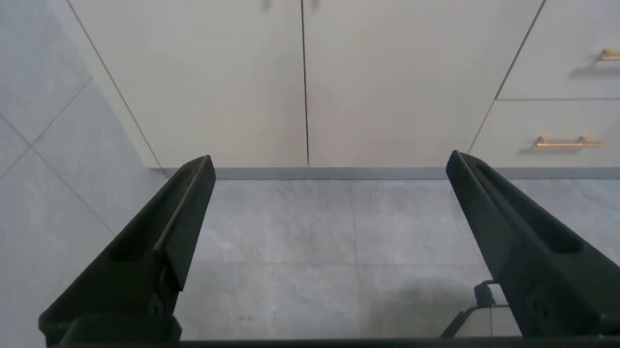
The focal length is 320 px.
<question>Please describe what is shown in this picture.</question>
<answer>The picture shows two dark gripper fingers in front of a tiled floor, with a run of pale cabinets and drawers behind it.</answer>
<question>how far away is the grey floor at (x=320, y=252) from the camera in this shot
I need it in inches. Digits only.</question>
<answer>34.8</answer>
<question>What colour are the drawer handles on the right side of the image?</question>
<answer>Gold or brass-coloured.</answer>
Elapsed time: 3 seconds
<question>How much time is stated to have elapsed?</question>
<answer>The stated elapsed time is 3 seconds.</answer>
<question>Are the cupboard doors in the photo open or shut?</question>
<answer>They are shut.</answer>
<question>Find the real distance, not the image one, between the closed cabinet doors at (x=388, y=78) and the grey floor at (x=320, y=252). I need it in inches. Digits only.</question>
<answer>19.3</answer>
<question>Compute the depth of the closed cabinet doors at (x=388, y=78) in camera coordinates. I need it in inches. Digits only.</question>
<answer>27.0</answer>
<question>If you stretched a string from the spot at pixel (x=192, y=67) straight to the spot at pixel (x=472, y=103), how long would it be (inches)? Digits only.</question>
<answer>25.0</answer>
